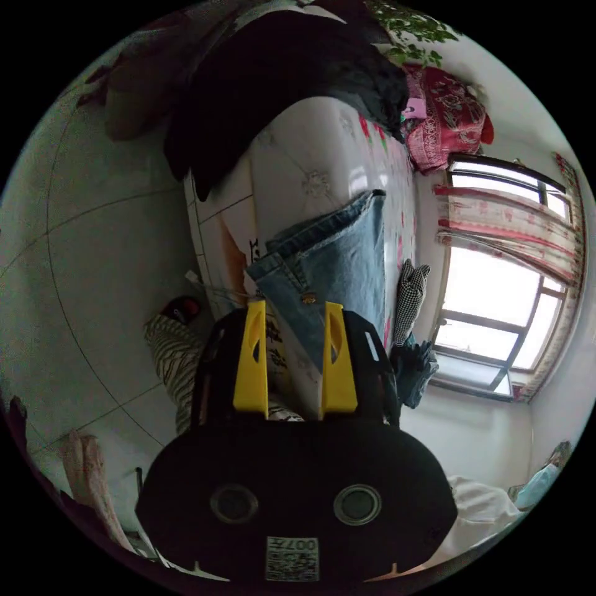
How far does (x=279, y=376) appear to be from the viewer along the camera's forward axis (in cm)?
36.1

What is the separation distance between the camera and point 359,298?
8.76 inches

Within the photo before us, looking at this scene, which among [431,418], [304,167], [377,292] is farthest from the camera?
[431,418]

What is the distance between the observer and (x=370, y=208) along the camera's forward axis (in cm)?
17.8

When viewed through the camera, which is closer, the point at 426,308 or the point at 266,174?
the point at 266,174

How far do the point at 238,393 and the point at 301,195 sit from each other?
7.12 inches

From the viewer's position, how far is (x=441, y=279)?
1.44 meters

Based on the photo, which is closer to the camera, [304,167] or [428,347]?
[304,167]

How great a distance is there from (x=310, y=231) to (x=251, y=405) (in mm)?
150

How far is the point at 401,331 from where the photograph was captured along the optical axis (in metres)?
0.69

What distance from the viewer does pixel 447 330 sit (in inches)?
69.08

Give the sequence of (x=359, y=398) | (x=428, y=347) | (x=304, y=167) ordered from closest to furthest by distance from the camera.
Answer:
(x=359, y=398) → (x=304, y=167) → (x=428, y=347)

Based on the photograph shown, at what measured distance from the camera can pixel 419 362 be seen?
29.18 inches

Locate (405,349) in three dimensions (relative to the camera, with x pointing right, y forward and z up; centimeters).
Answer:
(55.5, 80.5, -23.9)

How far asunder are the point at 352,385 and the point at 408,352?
93.9cm

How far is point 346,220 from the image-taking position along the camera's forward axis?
16.1cm

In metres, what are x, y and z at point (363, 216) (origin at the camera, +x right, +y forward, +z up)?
(0.070, 0.172, 0.097)

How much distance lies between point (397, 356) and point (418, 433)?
5.148ft

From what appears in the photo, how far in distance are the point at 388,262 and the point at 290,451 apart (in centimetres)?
44.7

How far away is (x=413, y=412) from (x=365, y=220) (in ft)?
7.83

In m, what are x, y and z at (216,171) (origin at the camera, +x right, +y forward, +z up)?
(-0.144, 0.228, 0.230)

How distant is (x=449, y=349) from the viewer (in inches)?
69.07

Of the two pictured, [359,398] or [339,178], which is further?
[339,178]
